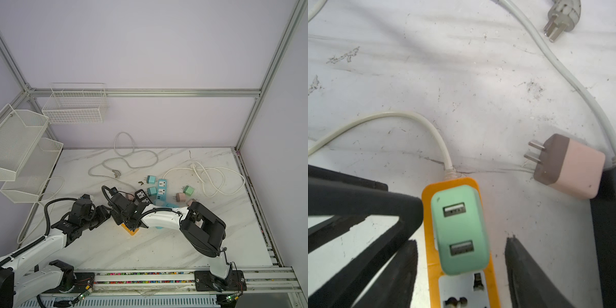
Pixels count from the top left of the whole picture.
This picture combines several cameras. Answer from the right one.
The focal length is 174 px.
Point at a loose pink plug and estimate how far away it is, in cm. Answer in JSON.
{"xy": [570, 168], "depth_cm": 14.4}
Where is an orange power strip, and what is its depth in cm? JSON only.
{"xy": [428, 240], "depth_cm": 13.4}
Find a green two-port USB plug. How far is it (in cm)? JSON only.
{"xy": [458, 226], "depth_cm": 9.1}
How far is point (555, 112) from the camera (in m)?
0.189
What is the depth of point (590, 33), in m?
0.215
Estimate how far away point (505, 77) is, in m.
0.206
